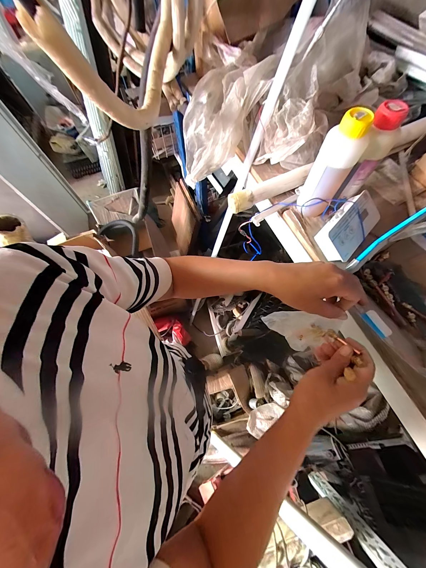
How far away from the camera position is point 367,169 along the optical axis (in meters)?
0.388

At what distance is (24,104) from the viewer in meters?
1.707

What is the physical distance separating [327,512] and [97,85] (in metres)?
1.106

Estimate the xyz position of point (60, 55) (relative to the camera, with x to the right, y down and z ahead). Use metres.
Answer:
(-0.156, -0.233, 0.212)

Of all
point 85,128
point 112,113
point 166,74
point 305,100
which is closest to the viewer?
point 112,113

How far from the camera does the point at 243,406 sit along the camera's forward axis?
1.111m

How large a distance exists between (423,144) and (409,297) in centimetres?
39.7

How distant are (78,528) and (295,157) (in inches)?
24.88

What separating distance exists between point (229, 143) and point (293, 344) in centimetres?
47.6

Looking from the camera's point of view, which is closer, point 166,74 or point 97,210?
point 166,74

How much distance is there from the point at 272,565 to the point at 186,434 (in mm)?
577

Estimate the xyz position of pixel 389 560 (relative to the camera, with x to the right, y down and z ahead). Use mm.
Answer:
(432, 677, 507)

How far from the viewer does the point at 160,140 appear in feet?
4.057

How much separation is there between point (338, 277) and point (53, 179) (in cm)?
185.5

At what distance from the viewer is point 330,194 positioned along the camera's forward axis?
0.421 metres

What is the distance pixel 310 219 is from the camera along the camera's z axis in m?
0.482

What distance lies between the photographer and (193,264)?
36.0 cm

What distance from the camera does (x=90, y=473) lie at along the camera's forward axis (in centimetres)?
17.1

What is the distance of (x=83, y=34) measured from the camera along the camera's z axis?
95.6 cm

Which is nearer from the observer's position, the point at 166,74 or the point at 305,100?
the point at 305,100

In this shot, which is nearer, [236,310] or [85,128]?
[236,310]

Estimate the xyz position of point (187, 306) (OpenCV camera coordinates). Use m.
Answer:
(-0.164, 0.142, 1.317)

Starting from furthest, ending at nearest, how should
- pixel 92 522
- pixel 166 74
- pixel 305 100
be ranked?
pixel 166 74 > pixel 305 100 > pixel 92 522
